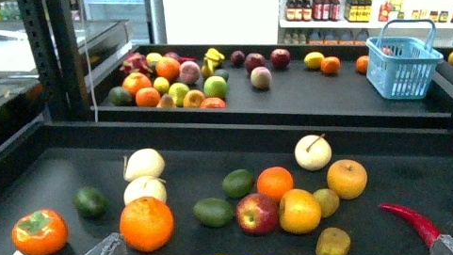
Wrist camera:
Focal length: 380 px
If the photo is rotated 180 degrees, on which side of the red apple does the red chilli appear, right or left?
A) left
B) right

A)

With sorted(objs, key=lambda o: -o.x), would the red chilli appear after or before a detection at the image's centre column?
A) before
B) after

A)

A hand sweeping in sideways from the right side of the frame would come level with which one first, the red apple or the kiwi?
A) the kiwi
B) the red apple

A)

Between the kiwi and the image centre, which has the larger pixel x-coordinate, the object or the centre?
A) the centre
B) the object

B)

